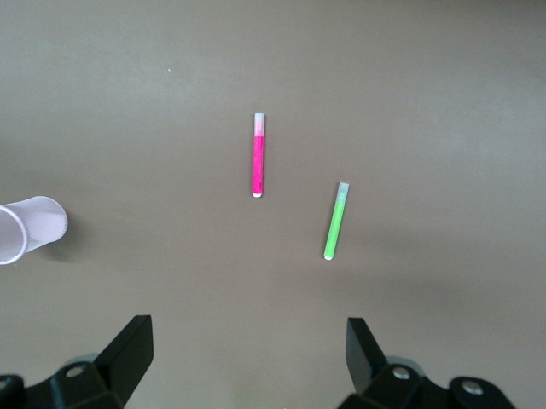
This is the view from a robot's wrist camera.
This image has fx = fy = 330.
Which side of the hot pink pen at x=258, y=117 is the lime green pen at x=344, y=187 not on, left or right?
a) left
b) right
a
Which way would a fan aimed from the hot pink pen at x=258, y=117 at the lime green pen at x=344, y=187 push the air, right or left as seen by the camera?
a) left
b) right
b
